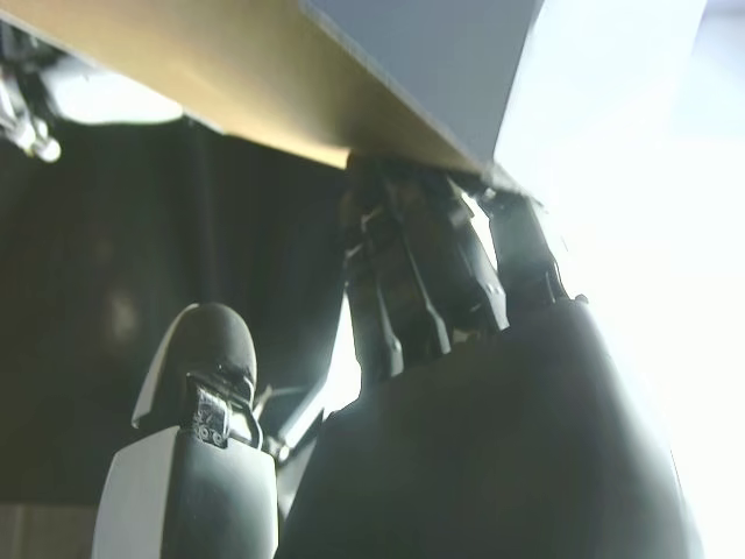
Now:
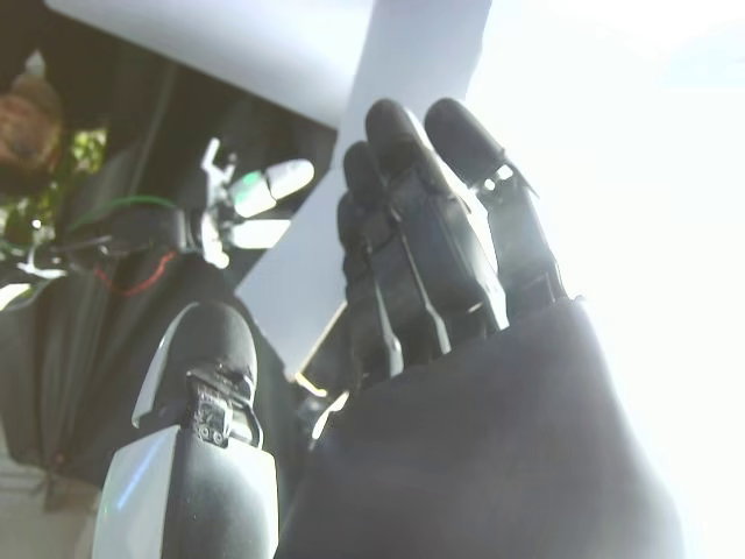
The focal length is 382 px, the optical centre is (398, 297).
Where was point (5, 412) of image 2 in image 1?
out of view
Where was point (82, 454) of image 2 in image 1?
out of view
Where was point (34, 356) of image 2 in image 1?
out of view
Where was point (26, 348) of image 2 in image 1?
out of view
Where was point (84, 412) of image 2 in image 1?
out of view
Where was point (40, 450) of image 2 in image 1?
out of view
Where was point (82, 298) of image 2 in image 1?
out of view
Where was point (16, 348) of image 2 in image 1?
out of view
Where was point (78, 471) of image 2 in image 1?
out of view
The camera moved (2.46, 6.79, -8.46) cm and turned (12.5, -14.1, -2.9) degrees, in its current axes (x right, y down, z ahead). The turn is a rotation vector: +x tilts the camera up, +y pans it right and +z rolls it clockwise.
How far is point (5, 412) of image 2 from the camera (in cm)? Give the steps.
Match in image 1: out of view, so can't triangulate
Depth by eye ~ 80.9 cm
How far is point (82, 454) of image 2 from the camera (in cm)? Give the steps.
Match in image 1: out of view, so can't triangulate
Depth by eye ~ 86.5 cm
